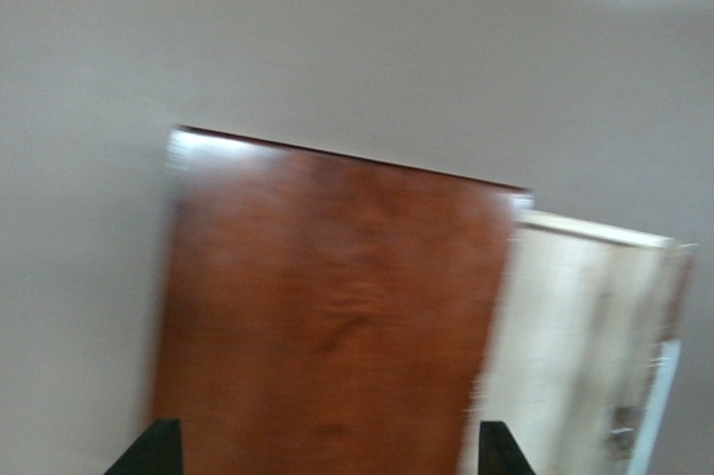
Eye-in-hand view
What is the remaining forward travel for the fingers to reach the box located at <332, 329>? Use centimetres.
21.5 cm
